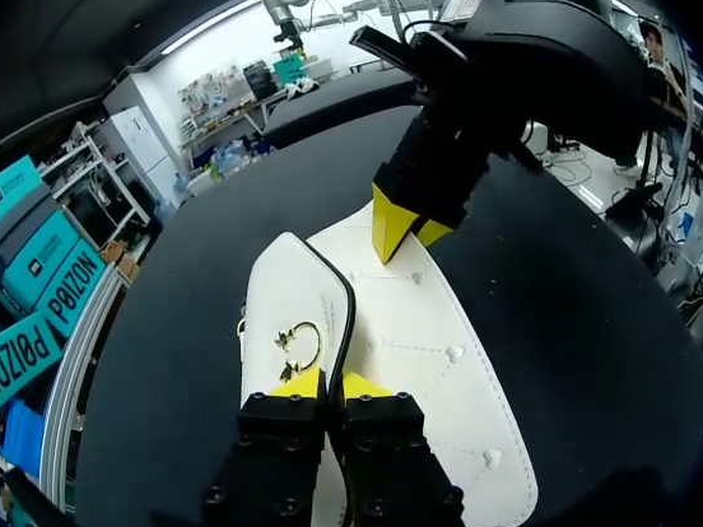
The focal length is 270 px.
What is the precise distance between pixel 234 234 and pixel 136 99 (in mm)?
5085

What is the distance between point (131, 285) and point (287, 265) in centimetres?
47.8

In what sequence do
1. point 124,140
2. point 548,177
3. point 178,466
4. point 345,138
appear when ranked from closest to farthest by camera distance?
point 178,466
point 548,177
point 345,138
point 124,140

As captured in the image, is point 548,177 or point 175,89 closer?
point 548,177

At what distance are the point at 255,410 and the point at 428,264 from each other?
0.369 feet

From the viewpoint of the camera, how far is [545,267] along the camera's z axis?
178 mm

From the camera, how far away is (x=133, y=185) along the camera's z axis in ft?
9.47

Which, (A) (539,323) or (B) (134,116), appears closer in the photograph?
(A) (539,323)

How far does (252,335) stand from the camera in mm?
167

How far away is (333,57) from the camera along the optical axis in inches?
135.69

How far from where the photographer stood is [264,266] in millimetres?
197

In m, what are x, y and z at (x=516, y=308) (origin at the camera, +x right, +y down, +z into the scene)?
(0.119, 0.031, 0.166)

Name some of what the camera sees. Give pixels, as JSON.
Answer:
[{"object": "small gold ring", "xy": [302, 340]}]

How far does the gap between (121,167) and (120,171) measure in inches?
2.42

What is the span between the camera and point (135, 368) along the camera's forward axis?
24.3 centimetres

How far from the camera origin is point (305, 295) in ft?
0.51

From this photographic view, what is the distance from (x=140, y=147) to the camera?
295.1 centimetres

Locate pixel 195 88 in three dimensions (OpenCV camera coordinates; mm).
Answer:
(-2681, -3194, 3457)
